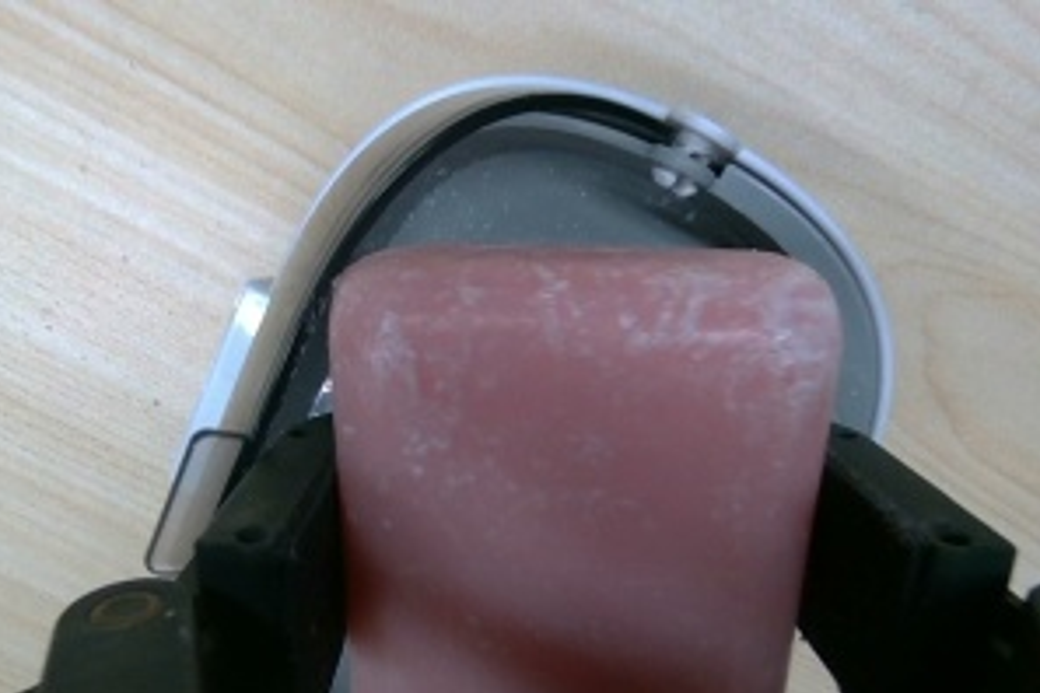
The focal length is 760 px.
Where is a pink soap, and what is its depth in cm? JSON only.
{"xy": [583, 393], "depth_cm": 7.2}
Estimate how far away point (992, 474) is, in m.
0.160
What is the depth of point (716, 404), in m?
0.072
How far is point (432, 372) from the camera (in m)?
0.073
